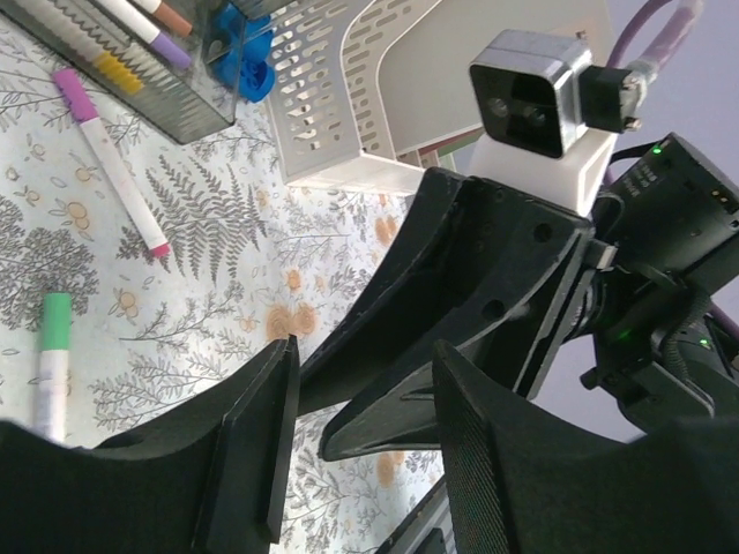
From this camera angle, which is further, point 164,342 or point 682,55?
point 682,55

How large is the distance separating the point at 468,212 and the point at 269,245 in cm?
27.5

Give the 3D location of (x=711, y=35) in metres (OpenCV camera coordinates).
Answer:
(0.457, -0.323, 0.658)

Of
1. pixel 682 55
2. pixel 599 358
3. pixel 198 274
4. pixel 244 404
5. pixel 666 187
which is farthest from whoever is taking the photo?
pixel 682 55

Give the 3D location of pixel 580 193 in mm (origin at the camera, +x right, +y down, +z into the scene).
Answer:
(83, -33, 194)

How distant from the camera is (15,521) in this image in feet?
0.12

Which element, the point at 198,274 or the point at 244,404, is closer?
the point at 244,404

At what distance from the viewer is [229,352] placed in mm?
375

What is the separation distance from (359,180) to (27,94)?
0.34m

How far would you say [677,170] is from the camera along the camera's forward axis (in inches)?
8.83

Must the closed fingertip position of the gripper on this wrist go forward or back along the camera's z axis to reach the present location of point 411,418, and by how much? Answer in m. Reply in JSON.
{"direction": "forward", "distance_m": 0.039}

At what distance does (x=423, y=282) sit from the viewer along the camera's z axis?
0.674 feet

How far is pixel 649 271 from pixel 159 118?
0.32 meters

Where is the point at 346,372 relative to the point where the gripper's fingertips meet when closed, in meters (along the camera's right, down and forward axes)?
(-0.007, 0.018, 0.049)

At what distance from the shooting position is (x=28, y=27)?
0.931 ft

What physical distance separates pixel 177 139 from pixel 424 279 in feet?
0.82

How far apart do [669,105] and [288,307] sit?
60.1 cm

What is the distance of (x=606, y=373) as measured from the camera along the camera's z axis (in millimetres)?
269

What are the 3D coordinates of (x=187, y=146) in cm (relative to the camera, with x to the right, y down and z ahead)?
(-14.1, -10.2, 38.5)

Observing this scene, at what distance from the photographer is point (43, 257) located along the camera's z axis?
0.27 m

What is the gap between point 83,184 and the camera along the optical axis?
298 mm

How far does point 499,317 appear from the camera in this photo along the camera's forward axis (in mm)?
177

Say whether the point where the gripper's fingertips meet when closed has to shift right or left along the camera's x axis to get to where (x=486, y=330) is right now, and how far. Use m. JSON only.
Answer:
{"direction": "right", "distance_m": 0.044}

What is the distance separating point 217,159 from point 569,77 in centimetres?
31.0

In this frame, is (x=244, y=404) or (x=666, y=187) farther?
(x=666, y=187)

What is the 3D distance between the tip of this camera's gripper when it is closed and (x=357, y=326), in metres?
0.04

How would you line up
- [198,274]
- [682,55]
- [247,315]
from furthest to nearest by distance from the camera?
1. [682,55]
2. [247,315]
3. [198,274]
